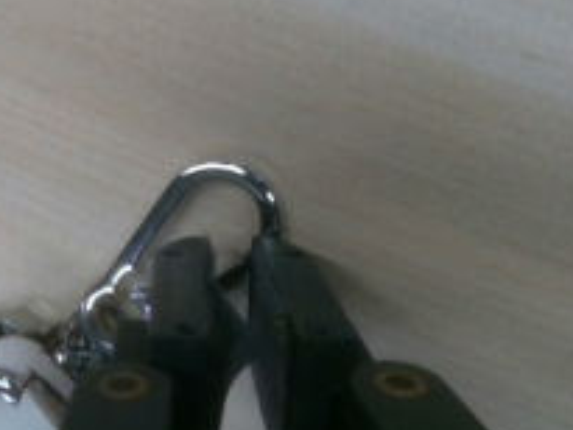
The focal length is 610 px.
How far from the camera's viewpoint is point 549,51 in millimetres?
103

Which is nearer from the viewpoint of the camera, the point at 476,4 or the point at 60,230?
the point at 476,4

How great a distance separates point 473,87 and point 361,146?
19mm

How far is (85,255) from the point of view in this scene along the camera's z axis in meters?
0.12

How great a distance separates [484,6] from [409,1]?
0.01 meters

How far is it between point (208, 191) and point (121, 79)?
27mm

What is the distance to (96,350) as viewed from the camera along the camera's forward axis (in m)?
0.10

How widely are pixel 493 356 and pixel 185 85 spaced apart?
0.07 m

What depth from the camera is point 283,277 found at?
0.09 meters

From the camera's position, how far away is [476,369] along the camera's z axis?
117mm

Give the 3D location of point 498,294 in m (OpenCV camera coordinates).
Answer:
(0.036, 0.014, 0.114)

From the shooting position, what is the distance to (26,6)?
11.3 centimetres

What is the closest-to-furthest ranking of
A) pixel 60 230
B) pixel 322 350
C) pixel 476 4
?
pixel 322 350, pixel 476 4, pixel 60 230

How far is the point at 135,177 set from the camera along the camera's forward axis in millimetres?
119

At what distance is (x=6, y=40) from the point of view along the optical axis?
11.5cm

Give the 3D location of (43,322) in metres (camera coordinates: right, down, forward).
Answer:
(-0.055, 0.024, 0.129)

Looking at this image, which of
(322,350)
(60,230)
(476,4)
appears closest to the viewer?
(322,350)

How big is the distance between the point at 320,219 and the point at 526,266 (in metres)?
0.04

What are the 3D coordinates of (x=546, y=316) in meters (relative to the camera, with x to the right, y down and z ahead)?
(0.044, 0.018, 0.113)

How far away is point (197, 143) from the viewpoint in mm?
115

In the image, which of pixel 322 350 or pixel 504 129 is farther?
pixel 504 129

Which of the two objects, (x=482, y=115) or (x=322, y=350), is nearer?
(x=322, y=350)

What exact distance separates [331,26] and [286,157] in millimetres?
23
